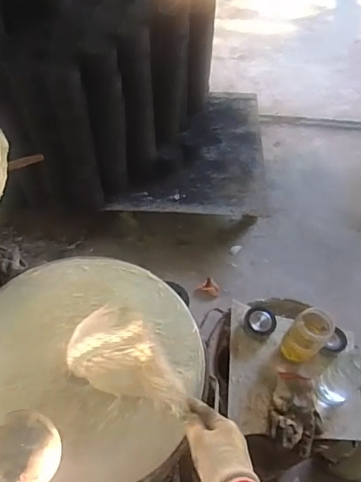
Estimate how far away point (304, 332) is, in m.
0.904
